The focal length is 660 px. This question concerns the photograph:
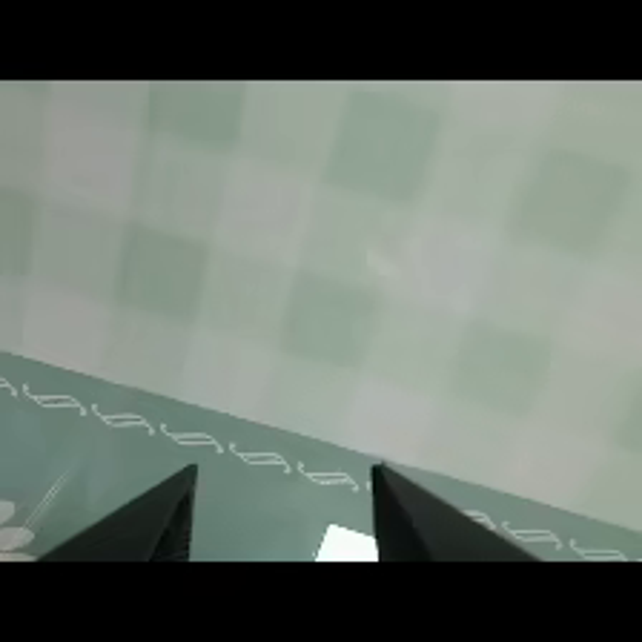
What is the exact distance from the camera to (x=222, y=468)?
13.96 inches

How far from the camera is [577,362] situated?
31.3cm

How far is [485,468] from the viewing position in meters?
0.340

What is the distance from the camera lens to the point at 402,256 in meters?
0.301

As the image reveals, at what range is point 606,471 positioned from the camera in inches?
13.12

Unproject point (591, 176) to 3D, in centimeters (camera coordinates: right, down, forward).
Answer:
(13.4, -7.7, 28.2)

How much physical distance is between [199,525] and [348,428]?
0.342ft

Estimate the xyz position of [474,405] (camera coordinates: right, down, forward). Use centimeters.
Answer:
(9.7, 2.4, 32.7)

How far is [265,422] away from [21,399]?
0.426 feet

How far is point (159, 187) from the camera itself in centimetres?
29.9

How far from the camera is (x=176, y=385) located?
339 millimetres

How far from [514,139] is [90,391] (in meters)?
0.236

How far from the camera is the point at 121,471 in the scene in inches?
14.21

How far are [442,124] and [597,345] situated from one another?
0.126 m

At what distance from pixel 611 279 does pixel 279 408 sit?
167 millimetres

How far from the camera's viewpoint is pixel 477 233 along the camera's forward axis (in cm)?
29.5

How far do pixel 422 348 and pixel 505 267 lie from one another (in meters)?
0.053

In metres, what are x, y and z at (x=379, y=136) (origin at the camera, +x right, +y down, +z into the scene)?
(0.043, -0.095, 0.283)
